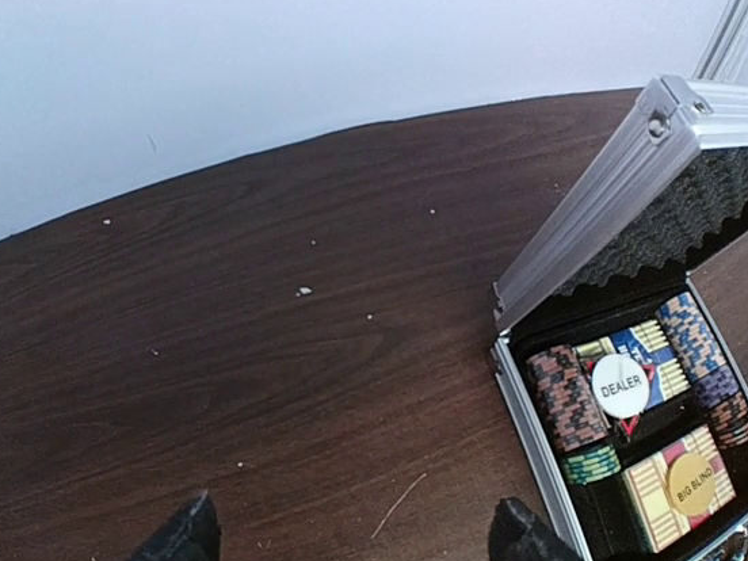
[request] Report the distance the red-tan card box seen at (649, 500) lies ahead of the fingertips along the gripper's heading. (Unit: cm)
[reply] about 10.0 centimetres
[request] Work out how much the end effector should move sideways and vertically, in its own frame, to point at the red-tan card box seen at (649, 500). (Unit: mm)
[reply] right 202 millimetres and down 144 millimetres
